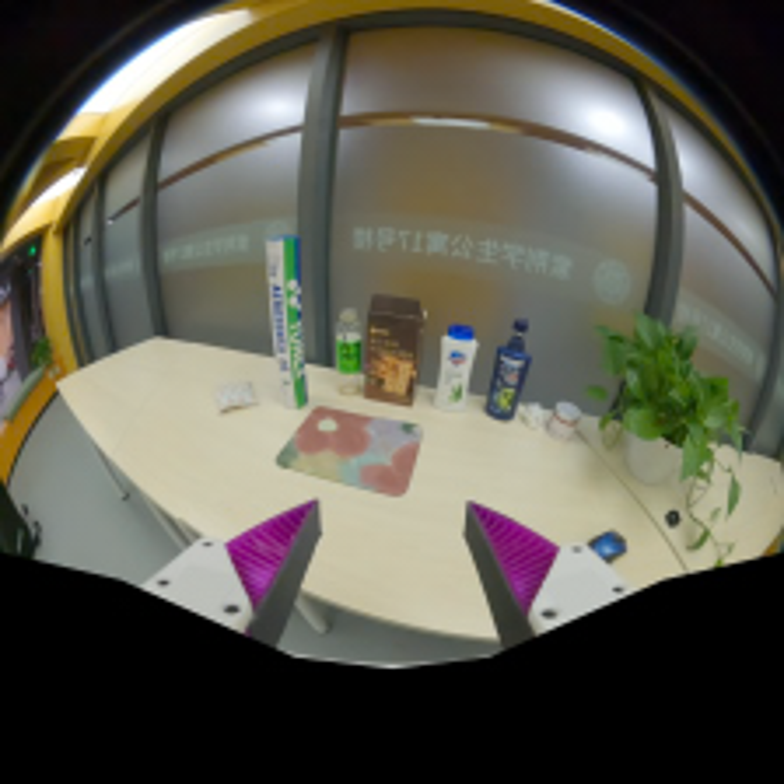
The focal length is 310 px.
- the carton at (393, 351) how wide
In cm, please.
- 11 cm
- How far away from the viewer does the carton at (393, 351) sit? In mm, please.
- It's about 667 mm away.
